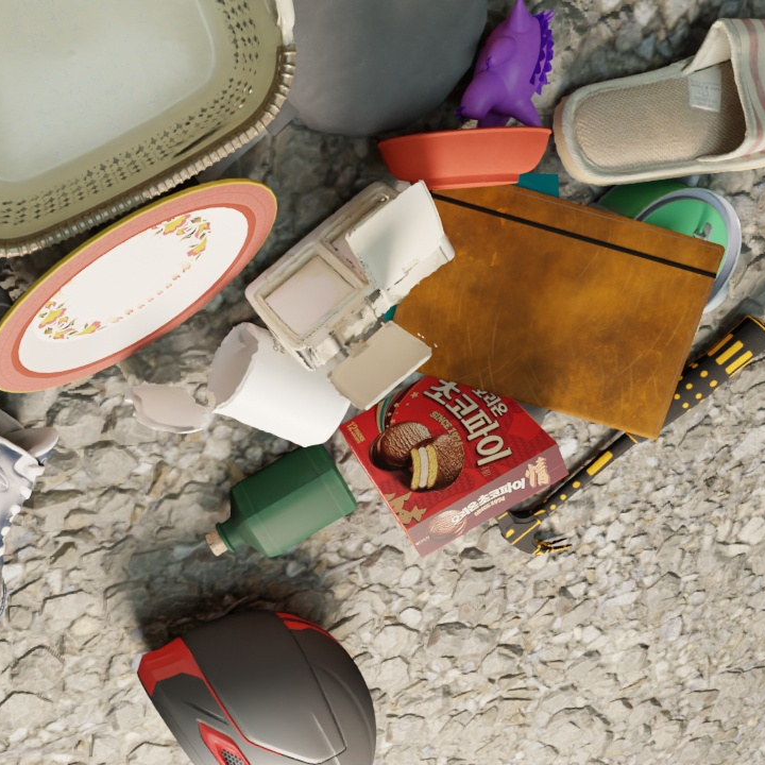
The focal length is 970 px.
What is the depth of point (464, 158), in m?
0.685
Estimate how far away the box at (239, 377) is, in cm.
78.0
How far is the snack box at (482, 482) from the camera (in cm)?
81.8
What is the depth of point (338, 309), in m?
0.646
